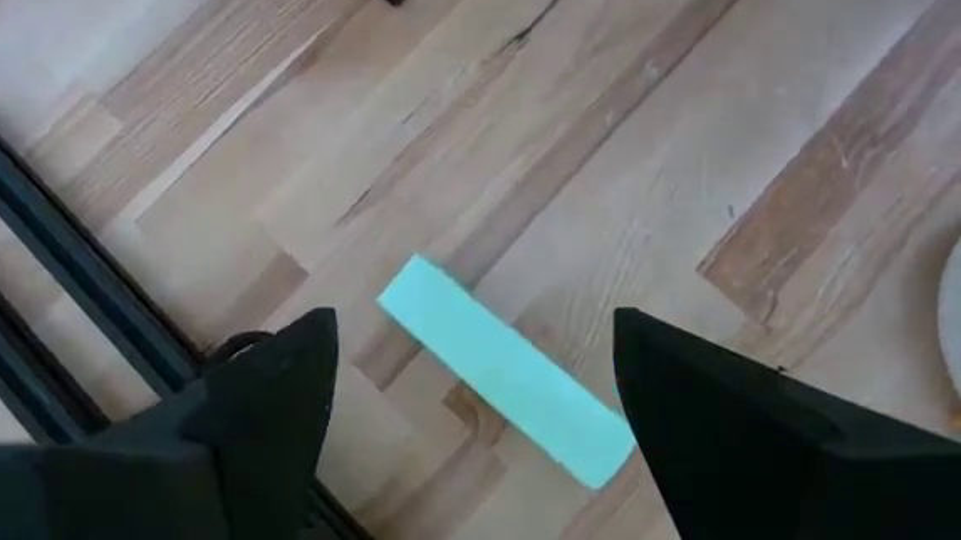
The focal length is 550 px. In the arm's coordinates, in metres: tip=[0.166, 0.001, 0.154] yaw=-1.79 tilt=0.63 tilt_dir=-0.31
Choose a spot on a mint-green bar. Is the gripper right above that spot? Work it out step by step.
Mint-green bar: pixel (507, 371)
Going straight down, the gripper lands at: (430, 372)
Offset right in the picture ≈ 0.025 m
Offset up in the picture ≈ -0.003 m
Picture right, in the arm's axes = (cos(yaw), sin(yaw)) = (cos(-1.79), sin(-1.79)) = (-0.217, -0.976)
Picture up, in the arm's axes = (-sin(yaw), cos(yaw)) = (0.976, -0.217)
Move = offset right × picture right + offset up × picture up = 0.025 × (-0.217, -0.976) + (-0.003) × (0.976, -0.217) = (-0.008, -0.024) m
New position = tip + move = (0.166, 0.001) + (-0.008, -0.024) = (0.158, -0.023) m
Length of the move = √((-0.008)² + (-0.024)²) = 0.025 m
Lined up (within 0.02 m)? 0.025 ≥ 0.02, so no
